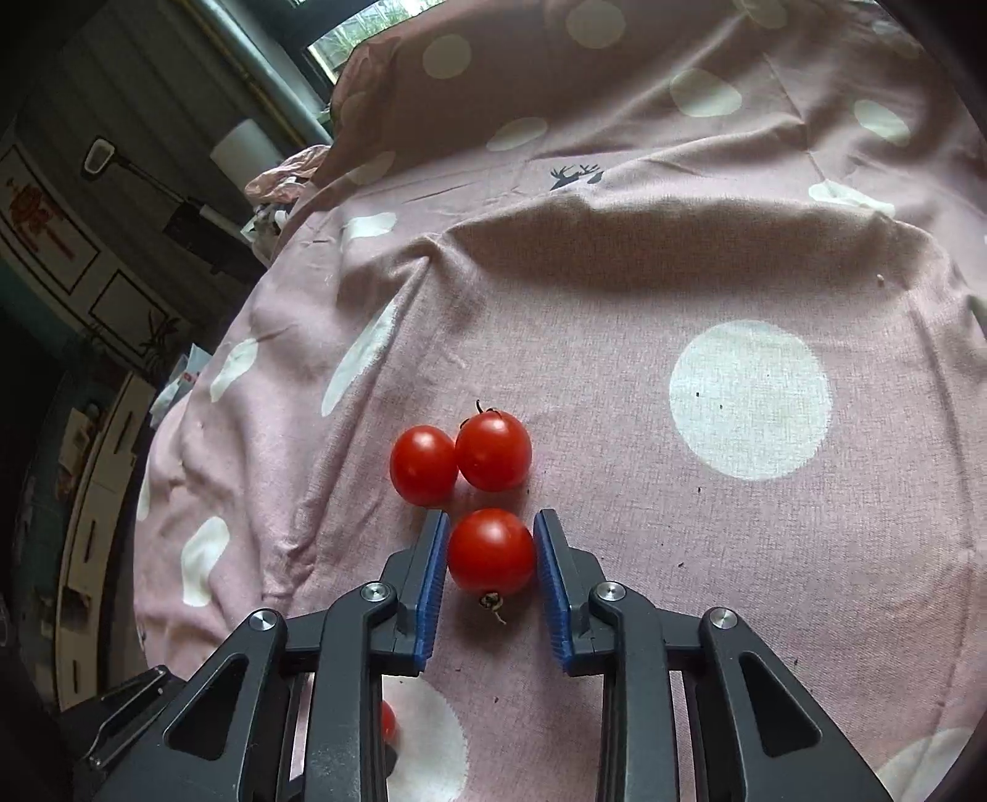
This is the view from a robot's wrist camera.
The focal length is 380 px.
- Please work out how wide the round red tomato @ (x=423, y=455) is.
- The round red tomato @ (x=423, y=455) has a width of 1.0 in.
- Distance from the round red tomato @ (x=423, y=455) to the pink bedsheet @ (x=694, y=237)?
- The pink bedsheet @ (x=694, y=237) and the round red tomato @ (x=423, y=455) sit about 5.8 in from each other.
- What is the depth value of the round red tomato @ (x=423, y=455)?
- The round red tomato @ (x=423, y=455) sits 5.2 in from the camera.
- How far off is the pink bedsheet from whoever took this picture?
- From the lens, the pink bedsheet is about 5.4 in away.
